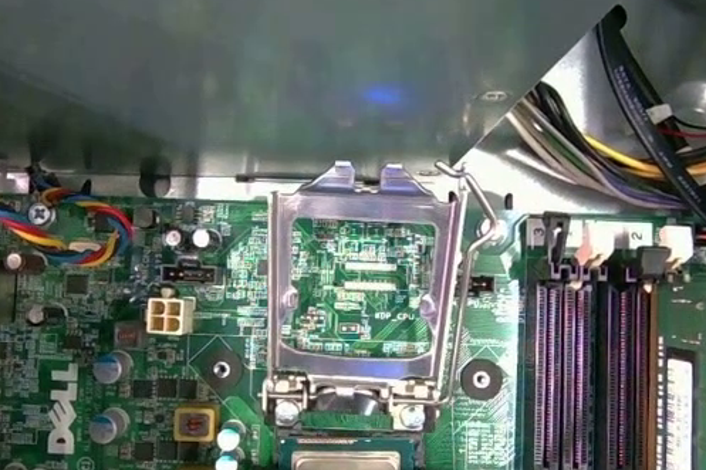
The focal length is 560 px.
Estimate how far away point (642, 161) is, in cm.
15.8
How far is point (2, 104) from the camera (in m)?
0.11
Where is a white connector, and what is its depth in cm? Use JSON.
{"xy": [168, 315], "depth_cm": 15.3}
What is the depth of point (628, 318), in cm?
15.6
